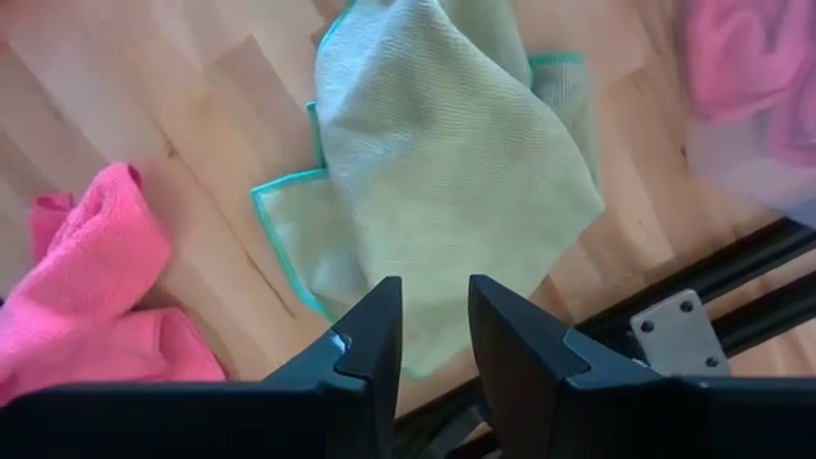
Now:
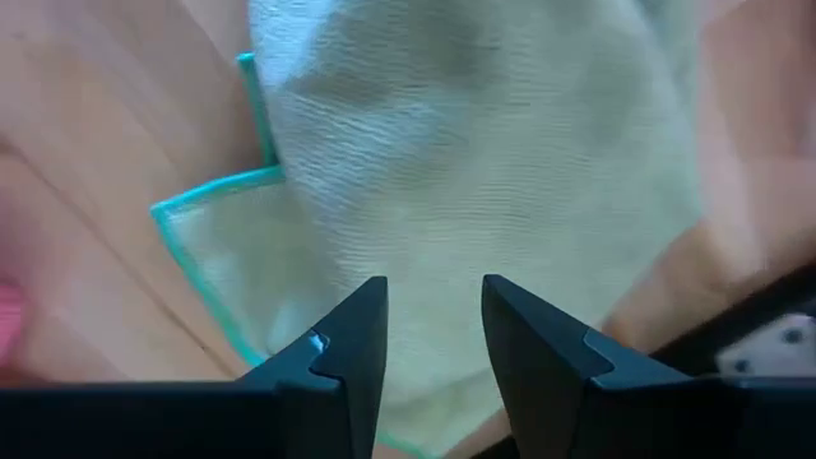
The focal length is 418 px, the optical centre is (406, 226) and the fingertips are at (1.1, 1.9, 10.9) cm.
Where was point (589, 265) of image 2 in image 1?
[521, 239]
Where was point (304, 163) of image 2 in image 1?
[339, 166]
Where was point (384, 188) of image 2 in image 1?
[386, 184]
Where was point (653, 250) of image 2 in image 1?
[570, 235]
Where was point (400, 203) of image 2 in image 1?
[392, 191]
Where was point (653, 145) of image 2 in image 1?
[554, 164]
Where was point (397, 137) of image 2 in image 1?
[390, 152]
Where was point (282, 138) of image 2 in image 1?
[328, 151]
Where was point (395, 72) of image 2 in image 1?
[387, 117]
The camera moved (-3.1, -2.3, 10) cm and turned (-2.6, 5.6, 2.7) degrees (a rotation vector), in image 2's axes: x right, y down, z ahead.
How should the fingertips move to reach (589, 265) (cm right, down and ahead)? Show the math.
Match in image 1: (521, 239)
Lens distortion: small
Without the rotation = (521, 239) rotated by (2.6, -5.6, -2.7) degrees = (478, 216)
Shift in x = 478 - 589 = -111 px
Pixels from centre = 478 - 406 = 72 px
Depth = (focal length * move right - pixels from centre * move ahead) / shift = (418 * (-3.1) - 72 * 10) / (-111) = (-1295.8 - 720) / (-111) = -2015.8 / (-111) = 18.2 cm
Right of the camera = (x - centre x) * depth / focal length = (589 - 406) * 18.2 / 418 = 8.0 cm
Down from the camera = (y - centre y) * depth / focal length = (265 - 226) * 18.2 / 418 = 1.7 cm
From the fingertips = (right, down, depth) - fingertips = (8.0, 1.7, 18.2) - (1.1, 1.9, 10.9) = (6.9, -0.2, 7.3) cm
If I closed now, would that point be between the fingertips? no
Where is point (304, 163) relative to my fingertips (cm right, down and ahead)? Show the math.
Match in image 1: (339, 166)
Lens distortion: small
Without the rotation = (339, 166) rotated by (2.6, -5.6, -2.7) degrees = (292, 149)
Shift in y = 149 - 163 = -14 px
Pixels from centre = 149 - 226 = -77 px
Depth = (focal length * move down - pixels from centre * move ahead) / shift = (418 * (-2.3) - (-77) * 10) / (-14) = (-961.4 - (-770)) / (-14) = -191.4 / (-14) = 13.7 cm
Right of the camera = (x - centre x) * depth / focal length = (304 - 406) * 13.7 / 418 = -3.3 cm
Down from the camera = (y - centre y) * depth / focal length = (163 - 226) * 13.7 / 418 = -2.1 cm
From the fingertips = (right, down, depth) - fingertips = (-3.3, -2.1, 13.7) - (1.1, 1.9, 10.9) = (-4.4, -4.0, 2.8) cm
If I closed now, would that point be between the fingertips? no
